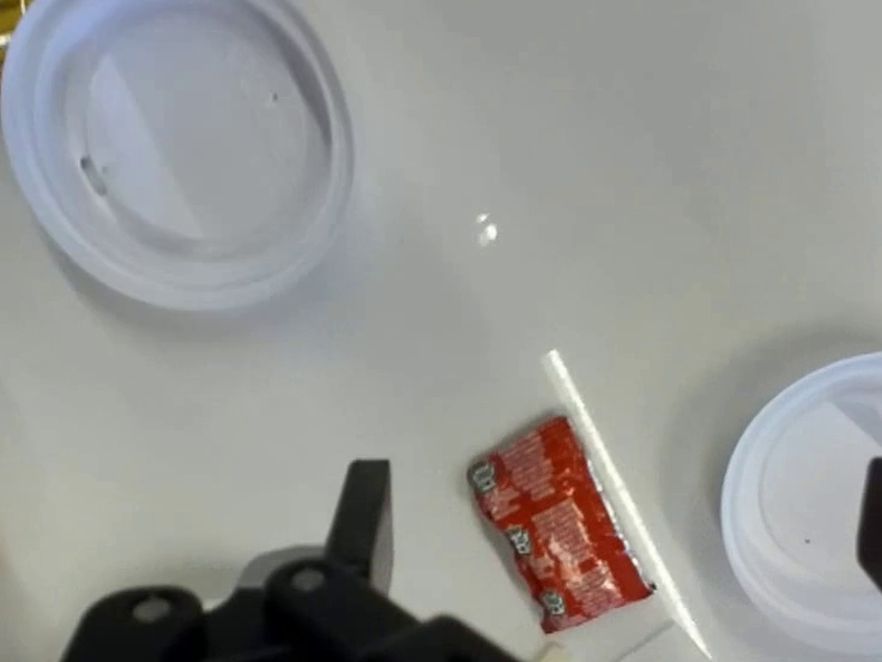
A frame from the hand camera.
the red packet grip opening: 0.031 meters
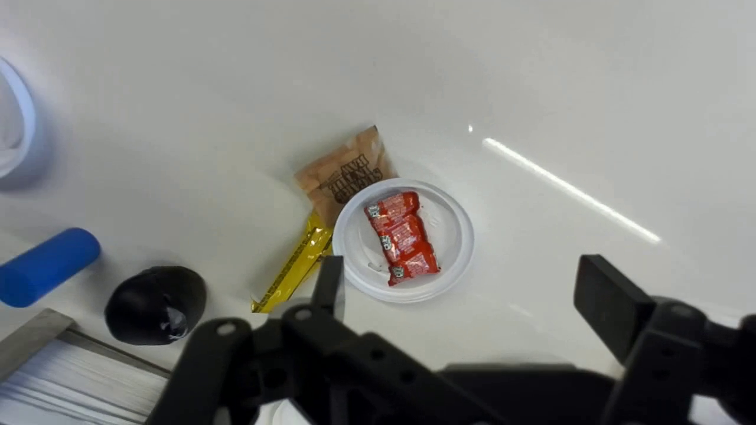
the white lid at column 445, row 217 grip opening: 0.096 meters
